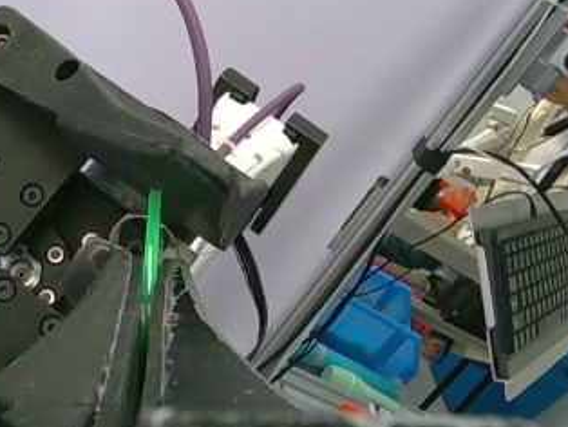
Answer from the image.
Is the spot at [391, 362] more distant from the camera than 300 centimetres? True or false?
False.
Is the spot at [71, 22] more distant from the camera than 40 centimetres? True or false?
True.
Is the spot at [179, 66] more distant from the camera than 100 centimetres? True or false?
False.
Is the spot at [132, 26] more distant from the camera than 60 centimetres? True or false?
True.
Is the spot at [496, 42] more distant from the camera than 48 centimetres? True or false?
True.
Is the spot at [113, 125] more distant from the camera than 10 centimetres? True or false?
True.
